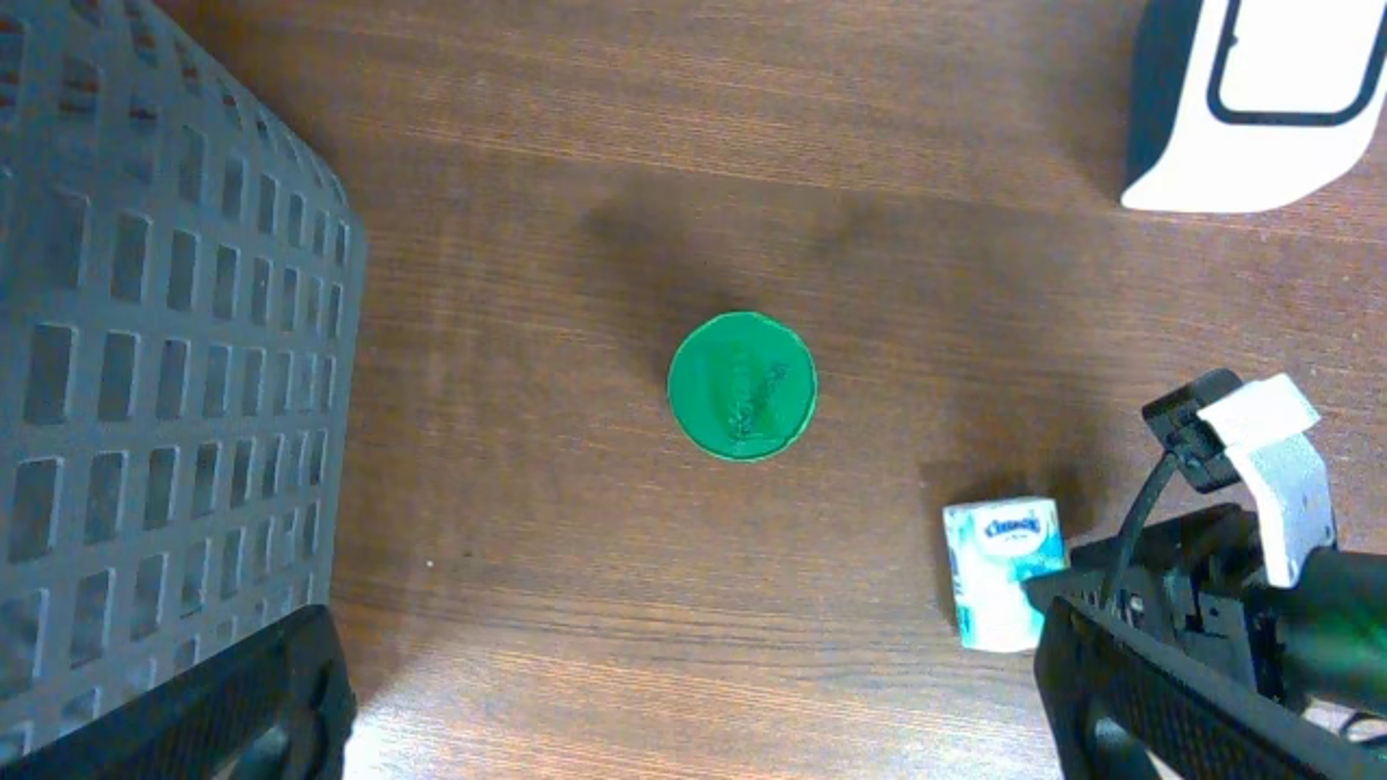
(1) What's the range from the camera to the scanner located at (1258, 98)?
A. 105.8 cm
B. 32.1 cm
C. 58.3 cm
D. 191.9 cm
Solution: B
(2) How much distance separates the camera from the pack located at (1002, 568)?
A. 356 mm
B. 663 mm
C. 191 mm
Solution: A
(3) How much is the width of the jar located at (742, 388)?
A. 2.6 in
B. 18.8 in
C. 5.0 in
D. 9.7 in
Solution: A
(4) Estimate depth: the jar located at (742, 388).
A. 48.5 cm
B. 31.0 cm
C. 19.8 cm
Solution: B
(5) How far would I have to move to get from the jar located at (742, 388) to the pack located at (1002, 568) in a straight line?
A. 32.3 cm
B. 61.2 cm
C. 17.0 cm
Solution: C
